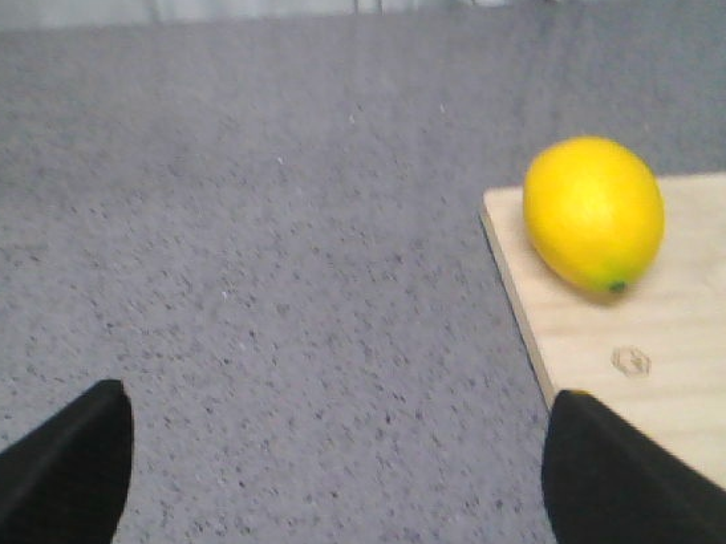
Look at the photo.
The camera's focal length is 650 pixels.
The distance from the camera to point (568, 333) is 329 millimetres.
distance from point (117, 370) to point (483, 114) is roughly 323 millimetres
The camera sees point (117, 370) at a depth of 340 millimetres.
